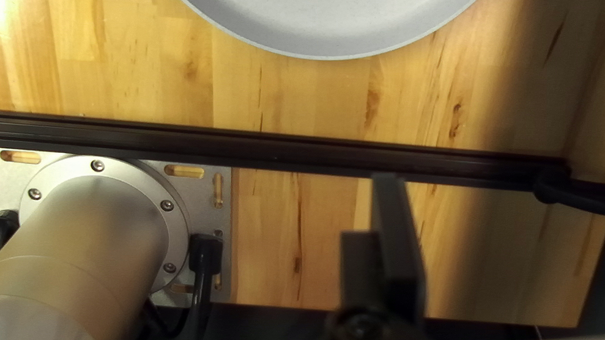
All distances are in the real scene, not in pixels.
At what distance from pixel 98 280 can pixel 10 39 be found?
0.18m

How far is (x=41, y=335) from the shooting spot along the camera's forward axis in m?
0.32

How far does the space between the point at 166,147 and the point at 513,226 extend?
26.2 cm

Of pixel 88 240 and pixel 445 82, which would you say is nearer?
pixel 88 240

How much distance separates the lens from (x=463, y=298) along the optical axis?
1.692 feet

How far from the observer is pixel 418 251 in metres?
0.12

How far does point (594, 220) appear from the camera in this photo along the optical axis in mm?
477

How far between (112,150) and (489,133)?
26.7 cm

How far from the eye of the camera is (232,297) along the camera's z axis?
0.53 m

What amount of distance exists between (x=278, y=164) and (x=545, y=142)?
0.620ft

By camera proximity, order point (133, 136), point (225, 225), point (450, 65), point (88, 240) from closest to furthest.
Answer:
point (88, 240) < point (450, 65) < point (133, 136) < point (225, 225)

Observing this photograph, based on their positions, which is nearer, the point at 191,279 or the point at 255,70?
the point at 255,70

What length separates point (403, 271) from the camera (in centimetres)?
10.8

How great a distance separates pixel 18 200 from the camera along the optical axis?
489 mm

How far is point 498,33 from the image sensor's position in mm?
423

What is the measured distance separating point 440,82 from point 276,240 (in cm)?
17.1

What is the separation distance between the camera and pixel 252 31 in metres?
0.41

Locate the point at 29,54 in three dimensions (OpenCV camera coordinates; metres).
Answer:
(-0.182, -0.077, 0.447)

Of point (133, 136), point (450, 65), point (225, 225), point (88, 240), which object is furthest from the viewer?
point (225, 225)

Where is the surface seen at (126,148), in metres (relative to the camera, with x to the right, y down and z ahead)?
(-0.124, -0.014, 0.466)

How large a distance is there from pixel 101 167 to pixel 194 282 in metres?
0.11

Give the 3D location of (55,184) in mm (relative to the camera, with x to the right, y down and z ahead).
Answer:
(-177, 11, 474)
